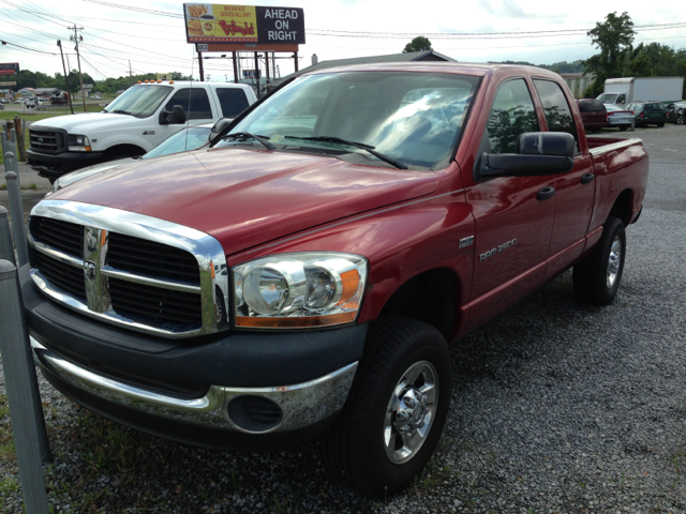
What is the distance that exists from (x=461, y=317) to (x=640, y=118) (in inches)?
1272

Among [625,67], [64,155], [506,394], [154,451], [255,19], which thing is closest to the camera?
[154,451]

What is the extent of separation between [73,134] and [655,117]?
30125mm

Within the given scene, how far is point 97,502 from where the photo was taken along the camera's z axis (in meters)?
2.45

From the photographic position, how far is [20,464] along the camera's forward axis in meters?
1.93

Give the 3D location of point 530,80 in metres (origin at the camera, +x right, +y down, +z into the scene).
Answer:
(1.17, -1.10, 3.63)

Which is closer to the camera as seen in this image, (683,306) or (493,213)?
(493,213)

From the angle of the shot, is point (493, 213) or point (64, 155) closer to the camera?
point (493, 213)

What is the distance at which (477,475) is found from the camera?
2.66 metres

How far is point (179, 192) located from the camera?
2.29 meters

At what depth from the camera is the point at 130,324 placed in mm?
2096

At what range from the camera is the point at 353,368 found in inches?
81.3

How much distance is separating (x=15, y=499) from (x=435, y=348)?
6.27ft

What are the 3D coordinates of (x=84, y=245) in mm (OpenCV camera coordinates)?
(-976, -42, 2186)

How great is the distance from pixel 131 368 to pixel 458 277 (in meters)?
1.49

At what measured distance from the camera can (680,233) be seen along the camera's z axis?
7.70m

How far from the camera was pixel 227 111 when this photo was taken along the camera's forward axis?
10820mm

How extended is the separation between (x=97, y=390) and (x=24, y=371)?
0.33 meters

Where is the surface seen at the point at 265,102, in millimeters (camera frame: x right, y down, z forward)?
(-511, -1019, 3814)

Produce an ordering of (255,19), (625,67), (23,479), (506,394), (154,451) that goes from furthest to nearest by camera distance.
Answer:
(625,67), (255,19), (506,394), (154,451), (23,479)

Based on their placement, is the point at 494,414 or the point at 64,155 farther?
the point at 64,155

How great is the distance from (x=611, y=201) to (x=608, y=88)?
47747mm

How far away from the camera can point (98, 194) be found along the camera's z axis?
92.4 inches
